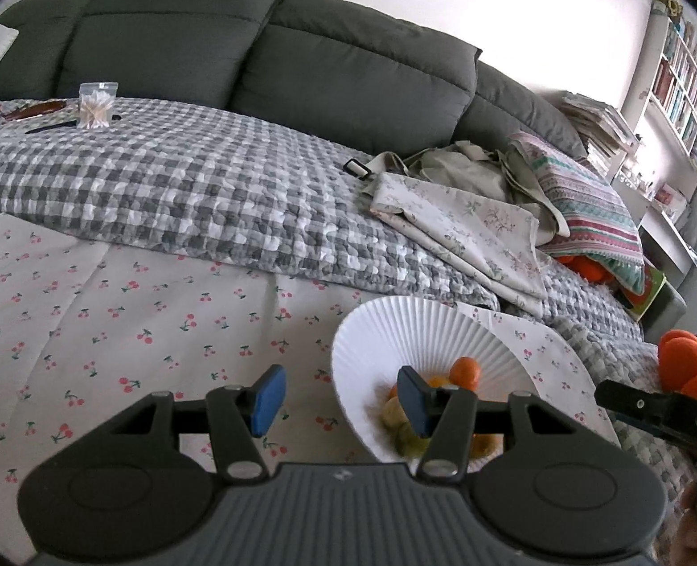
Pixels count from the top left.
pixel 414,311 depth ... 329 millimeters
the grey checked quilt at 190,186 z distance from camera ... 333 millimeters
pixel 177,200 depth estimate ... 321 millimeters
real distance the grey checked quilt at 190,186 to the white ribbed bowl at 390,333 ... 268 millimeters
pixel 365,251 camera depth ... 385 millimeters
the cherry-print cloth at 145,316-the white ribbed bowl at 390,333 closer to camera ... The cherry-print cloth
